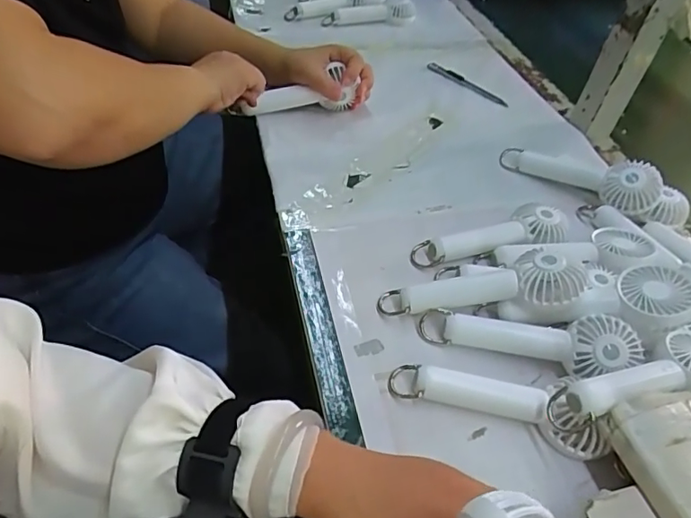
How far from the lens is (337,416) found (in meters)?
0.380

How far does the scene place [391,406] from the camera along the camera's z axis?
38.6cm

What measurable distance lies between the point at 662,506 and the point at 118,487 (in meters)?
0.318

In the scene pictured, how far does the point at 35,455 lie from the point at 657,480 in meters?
0.369

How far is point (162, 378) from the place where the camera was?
0.306 m

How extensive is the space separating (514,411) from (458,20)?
30.06 inches

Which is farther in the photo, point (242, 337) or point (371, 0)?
point (371, 0)

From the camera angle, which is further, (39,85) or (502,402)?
(502,402)

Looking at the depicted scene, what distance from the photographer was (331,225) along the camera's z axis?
0.514 metres

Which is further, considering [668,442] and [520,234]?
[520,234]

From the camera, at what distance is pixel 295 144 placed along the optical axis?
1.951 ft

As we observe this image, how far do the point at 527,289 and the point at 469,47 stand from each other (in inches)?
22.33

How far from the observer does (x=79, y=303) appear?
642 millimetres

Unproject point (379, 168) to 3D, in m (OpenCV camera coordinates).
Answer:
(0.038, -0.102, 0.584)

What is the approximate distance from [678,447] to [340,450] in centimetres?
21.2

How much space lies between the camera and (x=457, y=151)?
2.067ft

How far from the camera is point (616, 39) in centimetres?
61.0

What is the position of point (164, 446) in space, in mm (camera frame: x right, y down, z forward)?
(-104, 108, 297)

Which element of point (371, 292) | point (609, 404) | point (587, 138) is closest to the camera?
point (609, 404)

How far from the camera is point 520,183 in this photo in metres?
0.597

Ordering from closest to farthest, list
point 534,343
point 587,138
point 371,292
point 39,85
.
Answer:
point 39,85, point 534,343, point 371,292, point 587,138

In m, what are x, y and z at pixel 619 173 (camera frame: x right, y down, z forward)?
(0.286, -0.090, 0.540)

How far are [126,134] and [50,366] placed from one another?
0.174m
